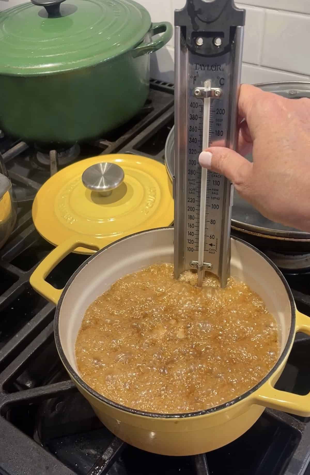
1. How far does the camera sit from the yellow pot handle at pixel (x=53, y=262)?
66.1 cm.
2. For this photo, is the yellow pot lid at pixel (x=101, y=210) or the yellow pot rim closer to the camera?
The yellow pot rim.
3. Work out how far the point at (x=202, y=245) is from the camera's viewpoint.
65.3 cm.
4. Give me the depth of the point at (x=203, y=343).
63.2 cm.
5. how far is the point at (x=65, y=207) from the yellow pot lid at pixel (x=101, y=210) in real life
5.0 cm.
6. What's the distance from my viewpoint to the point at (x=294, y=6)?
83.8 cm.
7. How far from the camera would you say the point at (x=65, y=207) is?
82.4 cm.
